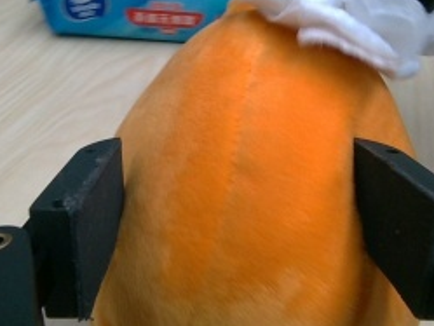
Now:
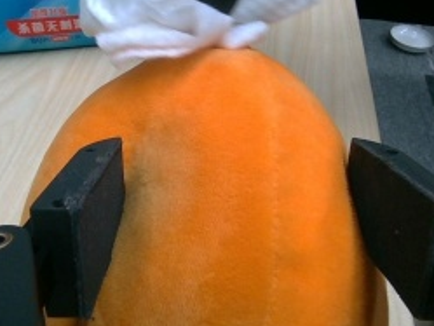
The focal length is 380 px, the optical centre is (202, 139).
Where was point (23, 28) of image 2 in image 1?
[139, 17]
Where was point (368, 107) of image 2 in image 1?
out of view
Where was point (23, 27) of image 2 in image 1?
[139, 15]
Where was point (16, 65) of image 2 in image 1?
[125, 49]
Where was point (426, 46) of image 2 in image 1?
out of view
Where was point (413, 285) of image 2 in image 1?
on the gripper
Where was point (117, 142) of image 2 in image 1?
on the gripper
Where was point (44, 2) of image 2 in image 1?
out of view
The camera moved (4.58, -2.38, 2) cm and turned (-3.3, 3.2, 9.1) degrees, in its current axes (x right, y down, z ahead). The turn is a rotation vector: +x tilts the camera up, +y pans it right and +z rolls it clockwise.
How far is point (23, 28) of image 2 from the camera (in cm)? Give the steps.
Match in image 1: (139, 17)
Lens distortion: small
With the camera's turn undone = (139, 17) rotated by (3.3, -3.2, -9.1) degrees = (95, 4)
Parallax in x = 95 - 23 = 72 px
Pixels from centre = 95 - 202 = -107 px
Depth = (focal length * move right - pixels from centre * move ahead) / parallax = (380 * 4.58 - (-107) * 2) / 72 = (1740.4 - (-214)) / 72 = 1954.4 / 72 = 27.1 cm
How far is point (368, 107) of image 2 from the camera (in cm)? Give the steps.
Match in image 1: out of view, so can't triangulate
Depth ≈ 26.2 cm
